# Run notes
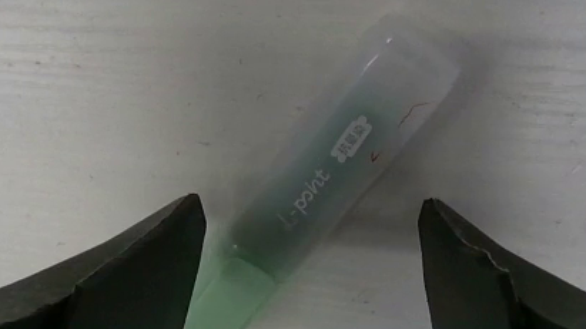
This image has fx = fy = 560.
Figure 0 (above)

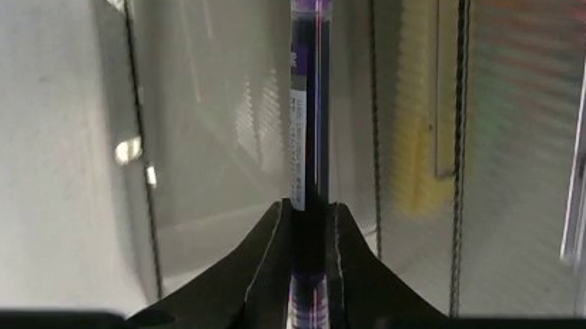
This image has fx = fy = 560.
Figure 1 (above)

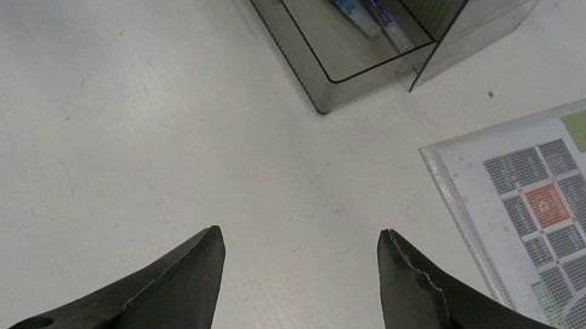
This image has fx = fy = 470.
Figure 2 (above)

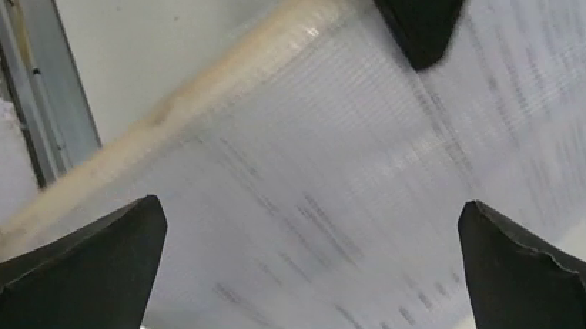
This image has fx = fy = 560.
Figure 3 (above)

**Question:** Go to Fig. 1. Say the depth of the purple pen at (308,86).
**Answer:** ~128mm

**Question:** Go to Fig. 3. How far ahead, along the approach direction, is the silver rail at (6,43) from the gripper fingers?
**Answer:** ~196mm

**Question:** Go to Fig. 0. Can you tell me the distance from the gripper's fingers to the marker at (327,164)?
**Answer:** ~19mm

